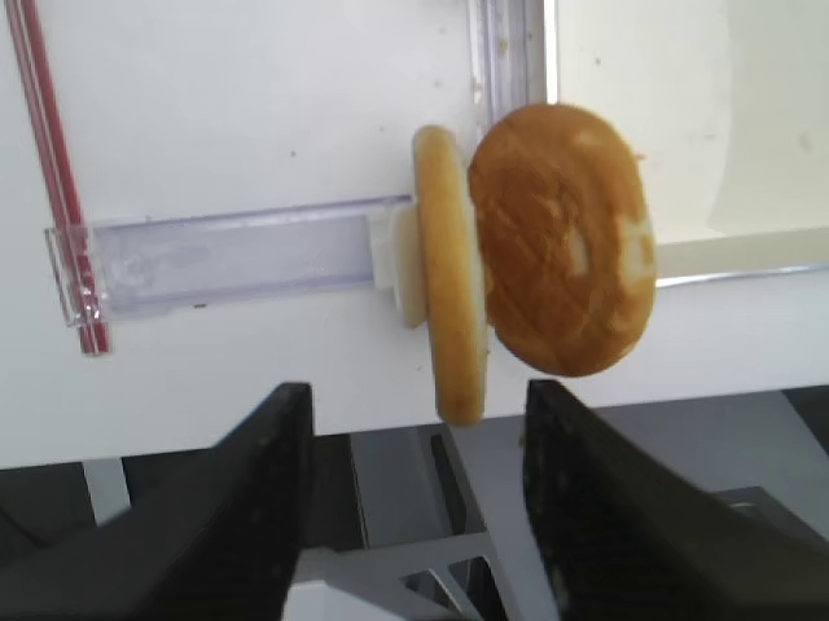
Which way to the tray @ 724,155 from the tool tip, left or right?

Going by the photo, right.

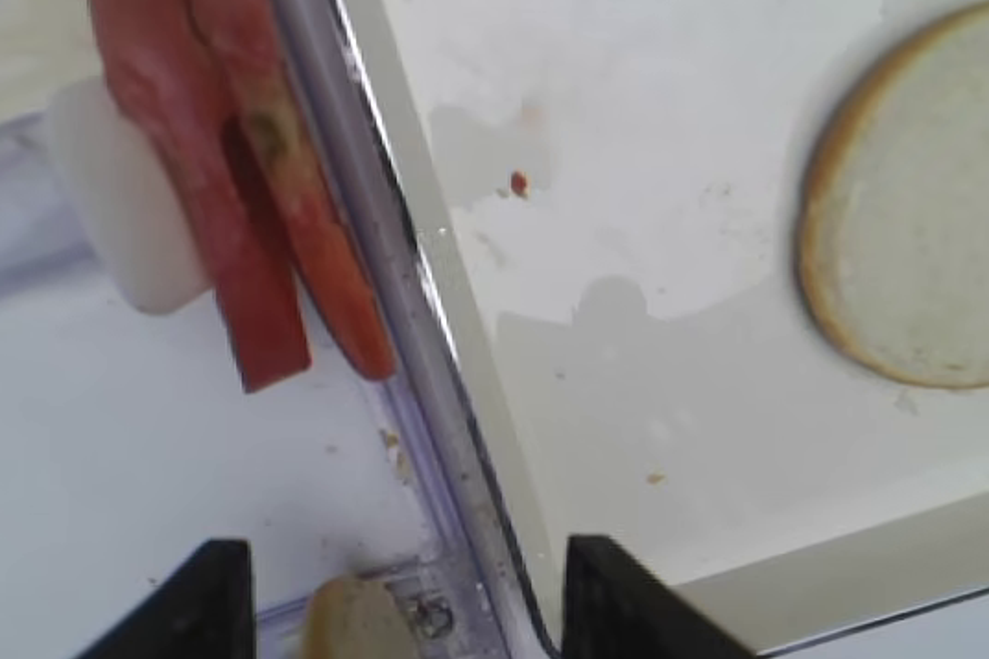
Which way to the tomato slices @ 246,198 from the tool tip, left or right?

Going by the photo, left.

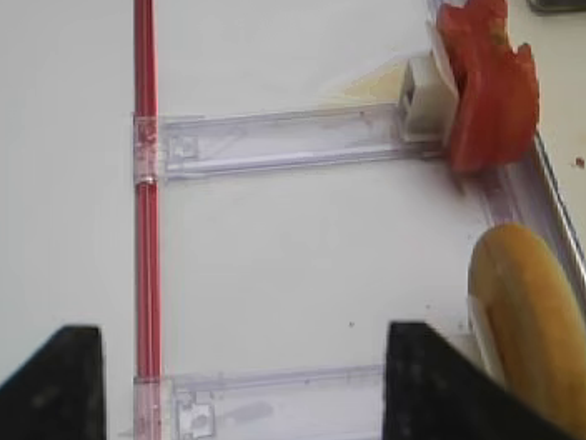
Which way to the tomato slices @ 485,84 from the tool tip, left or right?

Going by the photo, right.

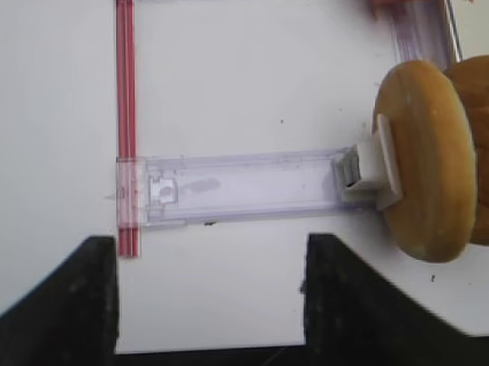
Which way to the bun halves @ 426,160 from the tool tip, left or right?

Going by the photo, right.

